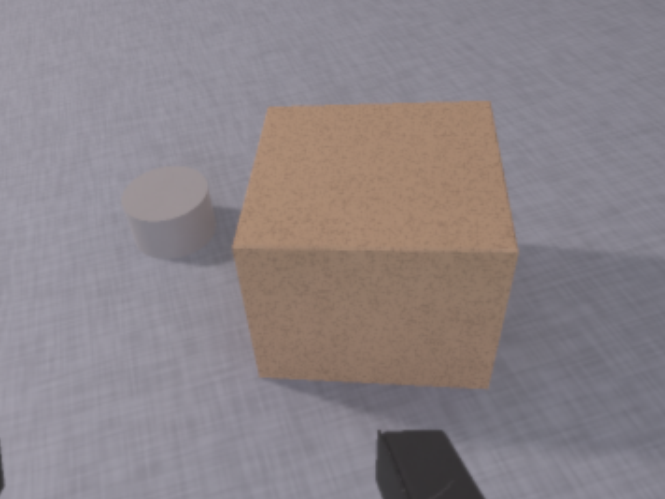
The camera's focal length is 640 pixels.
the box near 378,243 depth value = 0.190 m
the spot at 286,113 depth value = 0.244 m
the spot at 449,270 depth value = 0.193 m
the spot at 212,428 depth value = 0.225 m
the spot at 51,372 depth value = 0.245 m
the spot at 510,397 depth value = 0.231 m
